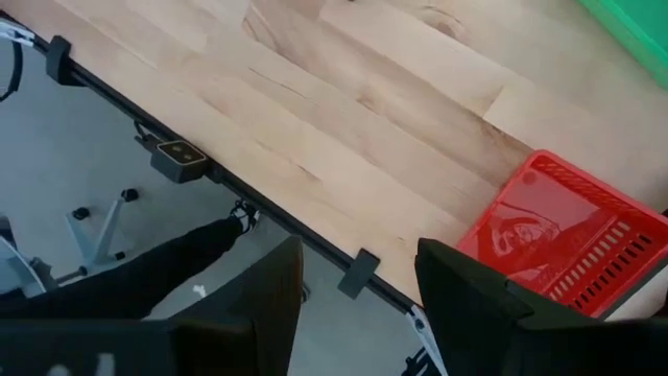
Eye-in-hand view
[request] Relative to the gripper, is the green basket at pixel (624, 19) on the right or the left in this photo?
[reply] right
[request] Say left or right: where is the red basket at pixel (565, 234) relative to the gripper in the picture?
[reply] right
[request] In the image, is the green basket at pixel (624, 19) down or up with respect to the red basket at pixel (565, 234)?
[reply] up
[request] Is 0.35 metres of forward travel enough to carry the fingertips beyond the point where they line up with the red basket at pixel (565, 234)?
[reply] yes
